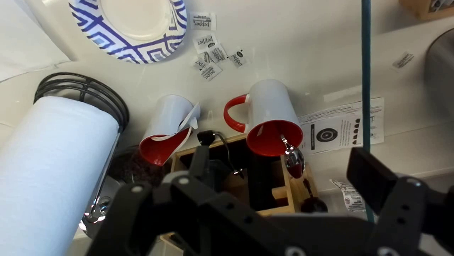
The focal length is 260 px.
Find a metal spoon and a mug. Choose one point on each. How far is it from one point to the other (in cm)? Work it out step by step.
Metal spoon: pixel (293, 157), depth ≈ 41.7 cm
Mug: pixel (267, 105), depth ≈ 41.2 cm
Offset across the image ≈ 9.4 cm
Depth offset = 41.7 - 41.2 = 0.5 cm
Straight-line distance = sqrt(offset across the image^2 + depth offset^2) = sqrt(9.4^2 + 0.5^2) = 9.4 cm
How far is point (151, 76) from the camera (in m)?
0.459
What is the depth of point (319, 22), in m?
0.391
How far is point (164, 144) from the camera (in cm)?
47.4
